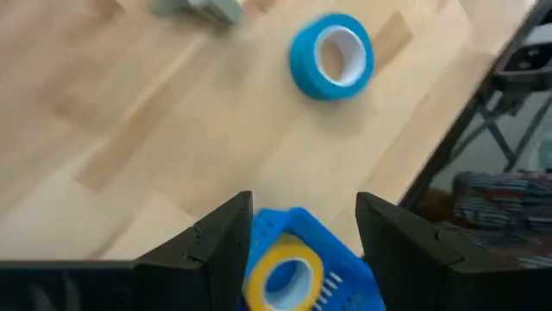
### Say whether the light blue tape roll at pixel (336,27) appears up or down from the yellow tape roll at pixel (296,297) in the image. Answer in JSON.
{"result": "up"}

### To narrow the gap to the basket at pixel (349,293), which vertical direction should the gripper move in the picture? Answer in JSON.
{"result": "down"}

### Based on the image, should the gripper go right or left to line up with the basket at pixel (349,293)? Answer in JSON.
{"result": "right"}

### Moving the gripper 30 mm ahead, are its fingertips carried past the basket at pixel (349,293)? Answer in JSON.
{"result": false}

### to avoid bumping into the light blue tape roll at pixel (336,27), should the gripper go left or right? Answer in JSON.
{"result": "left"}

